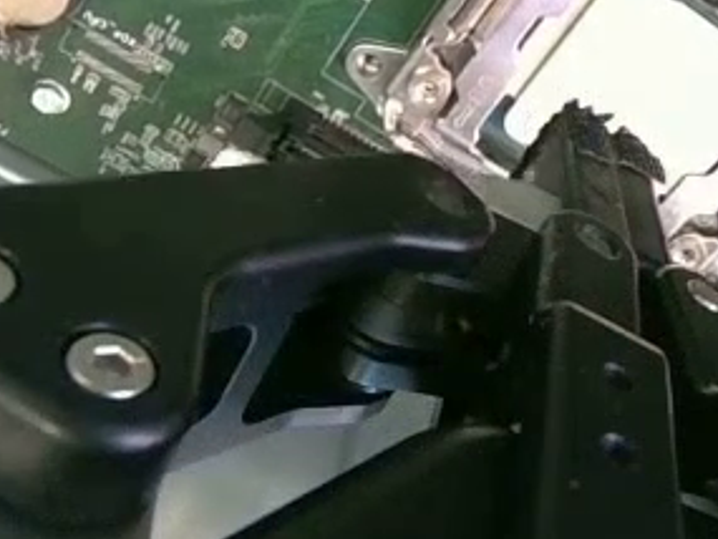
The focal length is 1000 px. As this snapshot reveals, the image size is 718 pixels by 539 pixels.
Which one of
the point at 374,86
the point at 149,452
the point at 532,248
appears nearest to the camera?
the point at 149,452

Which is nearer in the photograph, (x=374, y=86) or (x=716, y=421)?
(x=716, y=421)

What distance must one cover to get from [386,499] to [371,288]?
0.033m

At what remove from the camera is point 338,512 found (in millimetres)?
74

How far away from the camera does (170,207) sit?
0.300 ft

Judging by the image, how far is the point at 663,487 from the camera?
79mm

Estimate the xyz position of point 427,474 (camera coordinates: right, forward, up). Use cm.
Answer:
(0.6, 8.0, -1.6)

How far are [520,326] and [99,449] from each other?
0.048m

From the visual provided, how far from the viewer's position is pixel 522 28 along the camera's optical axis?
19.3cm

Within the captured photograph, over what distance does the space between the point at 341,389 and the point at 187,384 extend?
3.5 centimetres

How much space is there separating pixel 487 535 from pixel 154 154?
6.69 inches

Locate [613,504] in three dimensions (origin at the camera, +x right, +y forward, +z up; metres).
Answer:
(0.019, 0.075, -0.018)

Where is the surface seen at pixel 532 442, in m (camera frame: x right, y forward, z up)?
(0.014, 0.081, -0.014)

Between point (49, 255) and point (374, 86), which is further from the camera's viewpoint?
point (374, 86)

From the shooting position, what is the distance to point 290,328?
108 mm

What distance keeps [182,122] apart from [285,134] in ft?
0.090

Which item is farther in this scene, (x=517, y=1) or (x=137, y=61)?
(x=137, y=61)

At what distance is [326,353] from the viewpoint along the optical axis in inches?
4.28

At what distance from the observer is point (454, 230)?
0.107 meters

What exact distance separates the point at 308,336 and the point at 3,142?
0.495ft

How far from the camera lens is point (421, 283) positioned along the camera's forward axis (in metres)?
0.106

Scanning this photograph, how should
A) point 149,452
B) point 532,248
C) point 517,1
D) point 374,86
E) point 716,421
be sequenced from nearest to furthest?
point 149,452 → point 716,421 → point 532,248 → point 517,1 → point 374,86

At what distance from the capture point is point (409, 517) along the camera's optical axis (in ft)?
0.248
